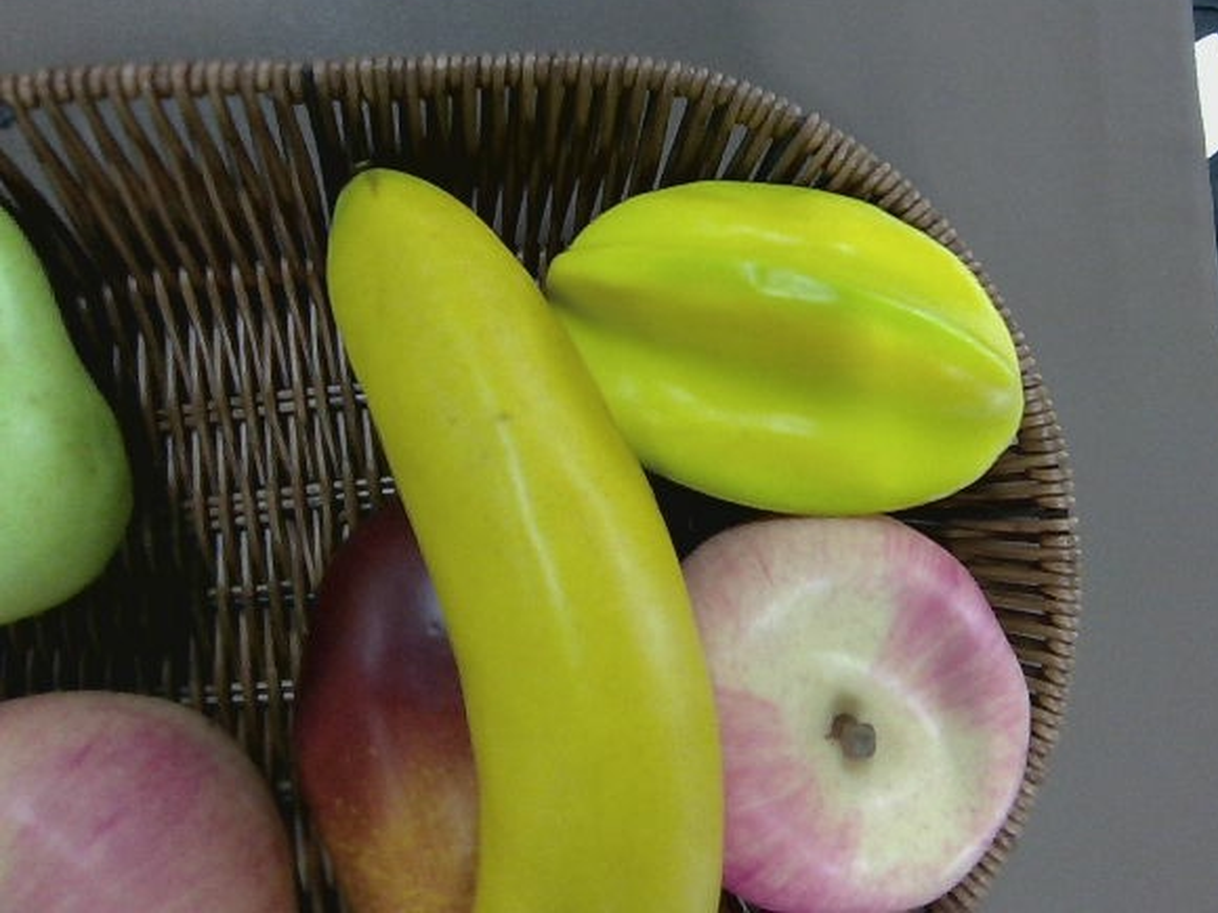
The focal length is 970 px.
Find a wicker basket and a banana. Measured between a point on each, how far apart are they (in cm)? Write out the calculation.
Wicker basket: at (171, 187), depth ≈ 20.8 cm
Banana: at (526, 492), depth ≈ 15.5 cm
Difference across the image ≈ 10.4 cm
Depth difference = 20.8 - 15.5 = 5.3 cm
Distance = sqrt(difference across the image^2 + depth difference^2) = sqrt(10.4^2 + 5.3^2) = 11.7 cm
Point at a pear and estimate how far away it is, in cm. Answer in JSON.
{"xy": [64, 450], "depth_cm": 17.4}
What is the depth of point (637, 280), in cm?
18.3
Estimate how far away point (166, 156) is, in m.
0.202
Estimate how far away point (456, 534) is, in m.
0.159
